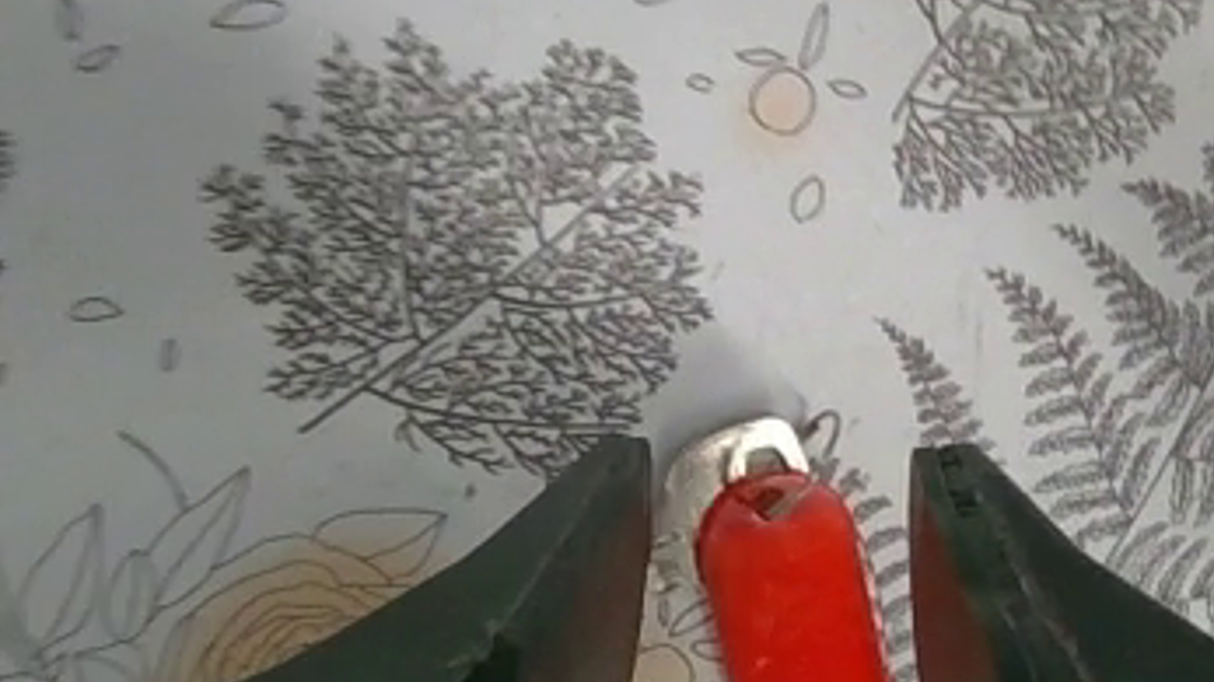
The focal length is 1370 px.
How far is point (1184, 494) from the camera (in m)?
0.21
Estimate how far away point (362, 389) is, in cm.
17.2
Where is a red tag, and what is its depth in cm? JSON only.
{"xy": [778, 536], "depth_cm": 18.1}
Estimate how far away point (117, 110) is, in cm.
16.1
